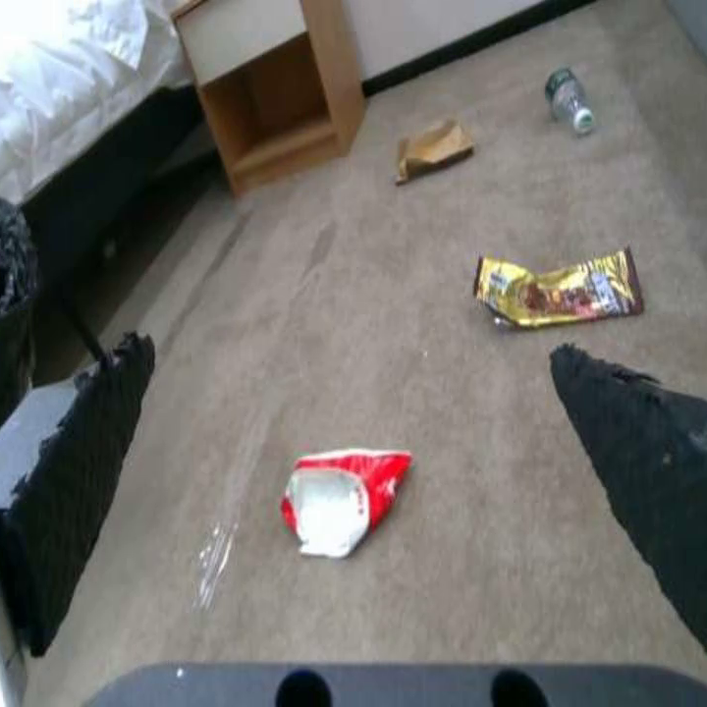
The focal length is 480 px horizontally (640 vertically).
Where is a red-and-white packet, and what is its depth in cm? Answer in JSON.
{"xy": [343, 497], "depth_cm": 55.2}
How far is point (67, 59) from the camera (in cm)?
107.3
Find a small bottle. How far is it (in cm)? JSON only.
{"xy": [571, 99], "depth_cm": 93.4}
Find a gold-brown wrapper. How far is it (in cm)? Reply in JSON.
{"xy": [559, 289], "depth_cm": 64.5}
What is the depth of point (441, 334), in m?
0.717
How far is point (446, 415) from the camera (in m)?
0.613
